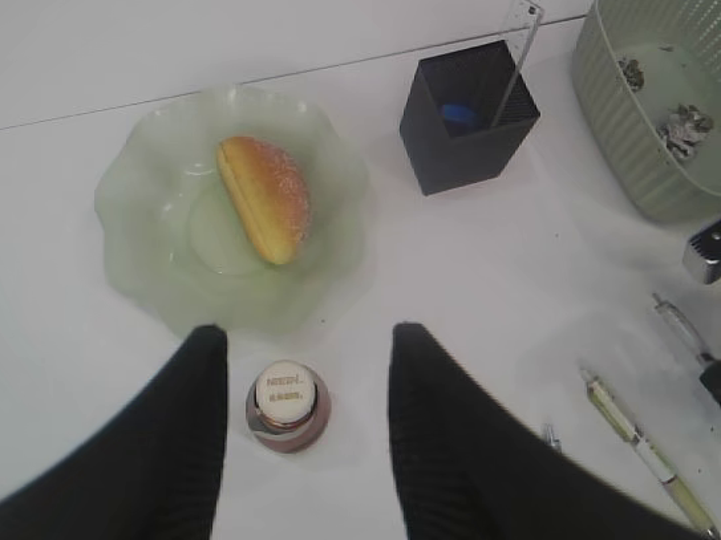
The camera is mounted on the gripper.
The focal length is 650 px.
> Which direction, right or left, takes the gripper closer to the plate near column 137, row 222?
left
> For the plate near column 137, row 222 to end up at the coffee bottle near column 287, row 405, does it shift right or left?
right
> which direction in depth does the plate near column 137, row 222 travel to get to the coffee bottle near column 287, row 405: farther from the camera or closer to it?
closer
